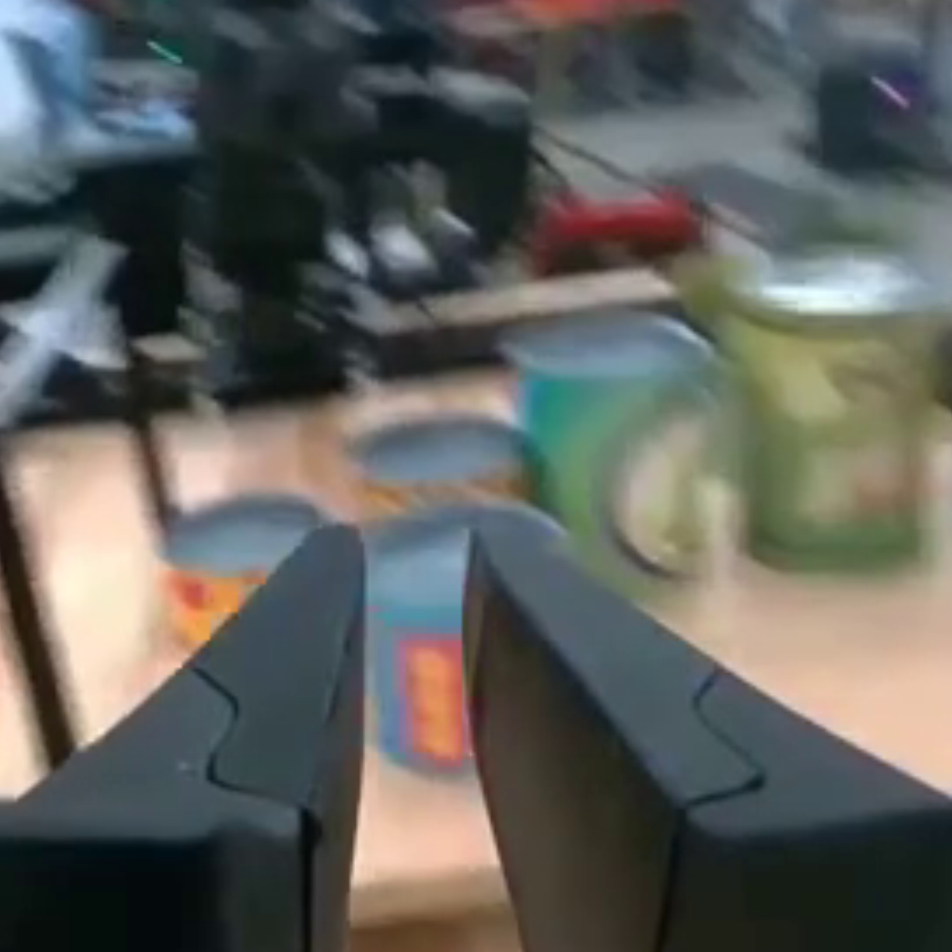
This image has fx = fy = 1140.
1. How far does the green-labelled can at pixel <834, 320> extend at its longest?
11.0 cm
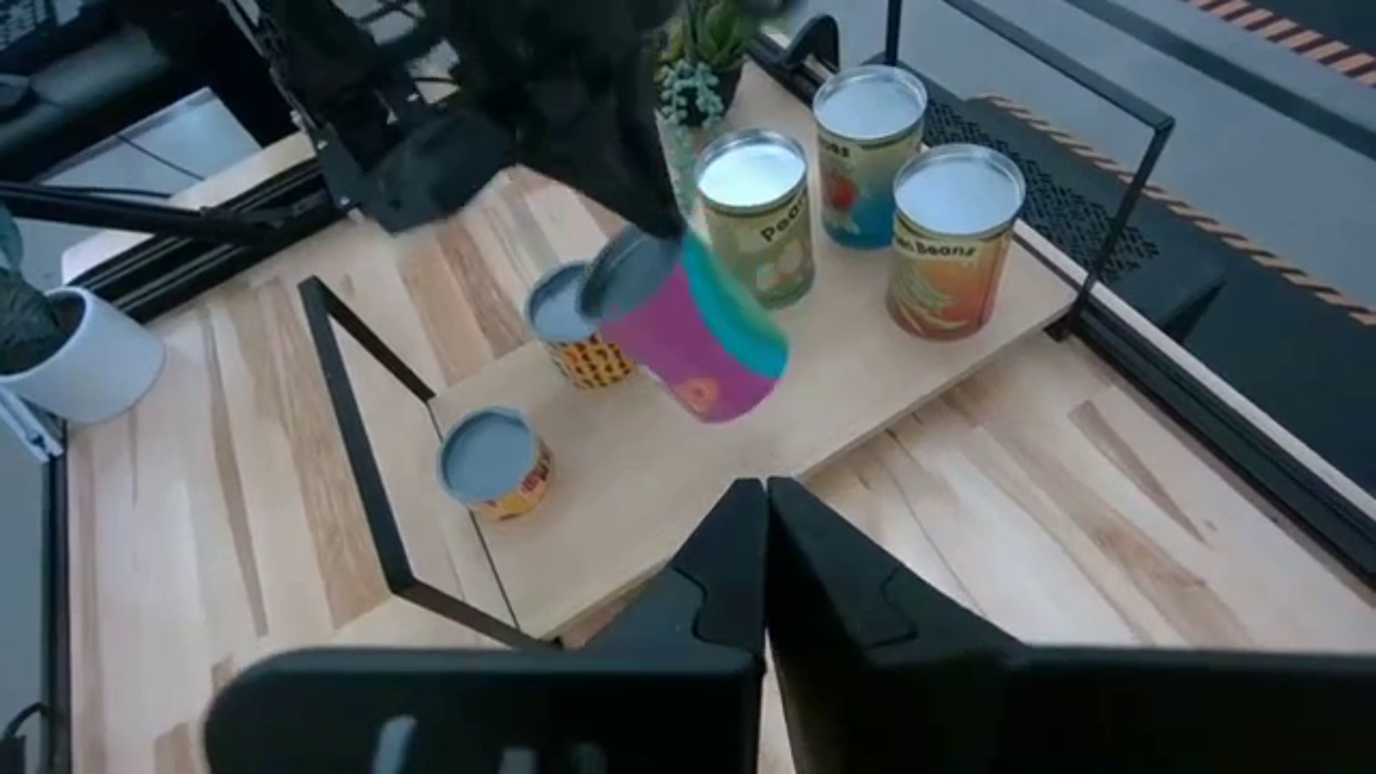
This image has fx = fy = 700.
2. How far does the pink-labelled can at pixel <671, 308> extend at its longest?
10.2 cm
